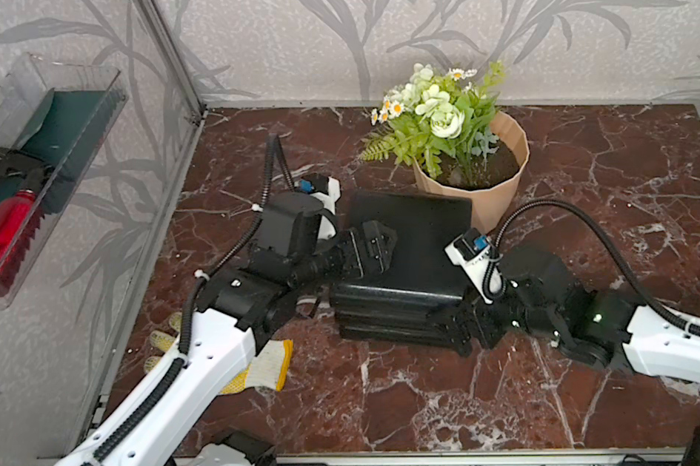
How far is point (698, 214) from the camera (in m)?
1.05
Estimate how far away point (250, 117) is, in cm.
121.5
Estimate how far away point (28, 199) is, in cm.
63.6
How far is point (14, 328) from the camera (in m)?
0.75
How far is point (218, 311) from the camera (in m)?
0.54
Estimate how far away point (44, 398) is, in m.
0.80
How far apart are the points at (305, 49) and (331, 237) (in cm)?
62.0
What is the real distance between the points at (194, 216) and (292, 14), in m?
0.44
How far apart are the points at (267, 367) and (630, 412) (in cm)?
56.1
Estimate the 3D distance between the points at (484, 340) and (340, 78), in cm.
71.6
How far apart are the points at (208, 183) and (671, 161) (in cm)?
94.6
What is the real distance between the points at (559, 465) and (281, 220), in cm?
54.4
